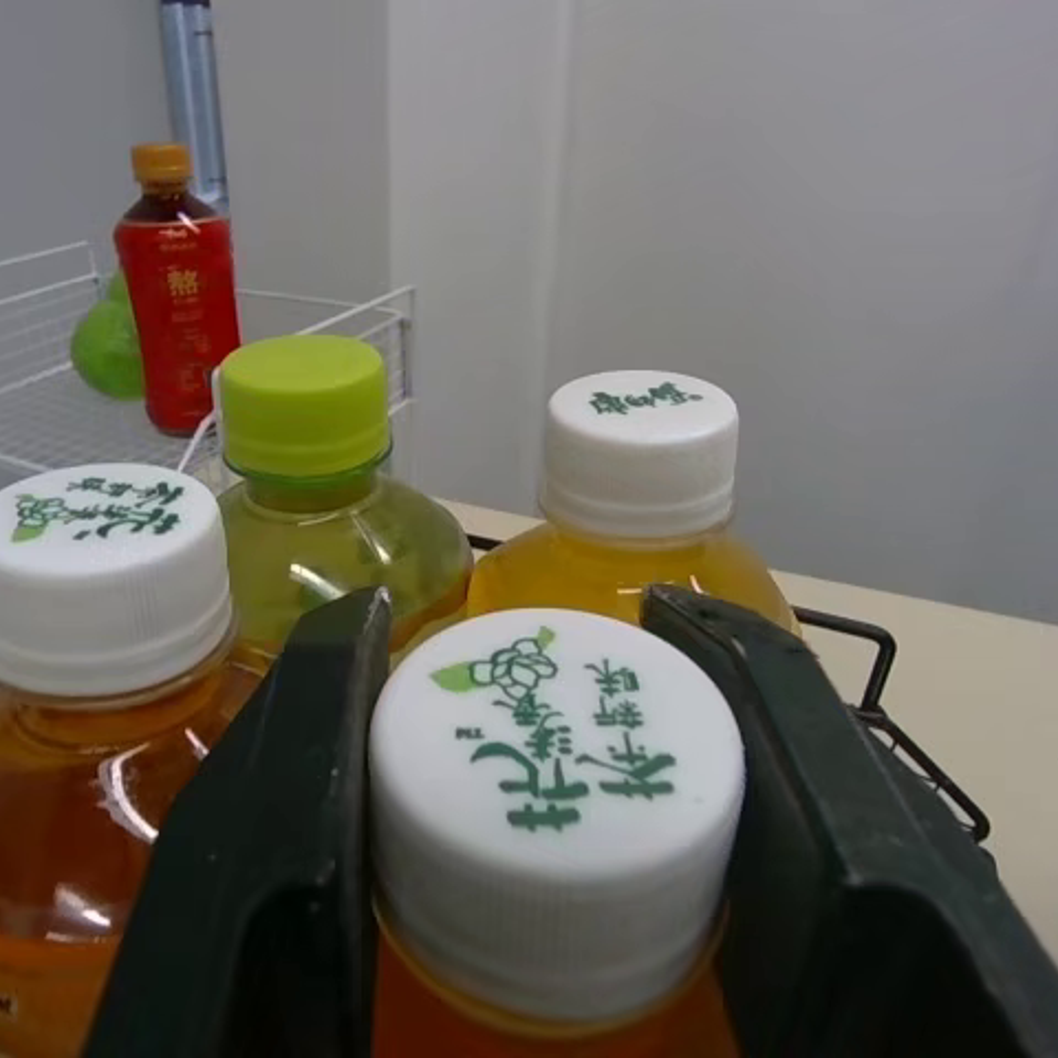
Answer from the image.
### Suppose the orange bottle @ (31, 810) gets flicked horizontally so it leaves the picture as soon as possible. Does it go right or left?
Left

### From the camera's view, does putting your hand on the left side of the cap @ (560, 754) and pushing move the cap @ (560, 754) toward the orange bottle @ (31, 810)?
No

